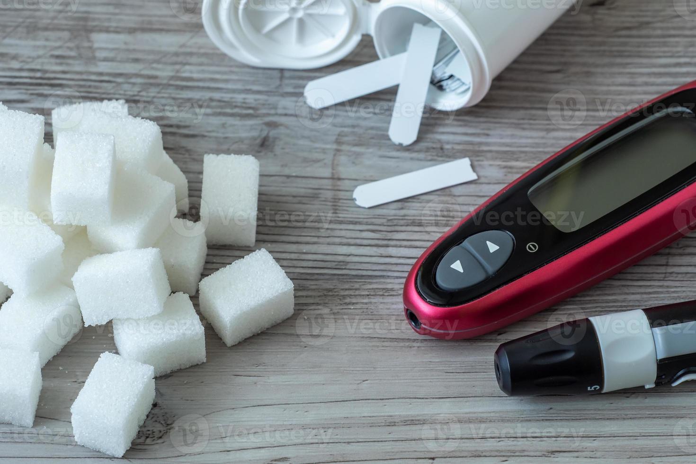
Estimate depth: the surface at [99, 141].

25.4 cm

Which object has the greater depth, the surface at [580, 92] or the black button panel?

The surface at [580, 92]

Checking: how far is the sugar cube @ [126, 137] from my camera right now?

26.6 cm

How far does the surface at [290, 5] sit from the black button panel @ [474, 260]?

8.6 cm

How far apart are the white test strip @ [414, 183] and the sugar cube @ [126, 137] in real space, point to point?

7.2 cm

Say whether the white test strip @ [414, 183] is located less than 10 cm from the camera that shot this. Return a boolean.

False

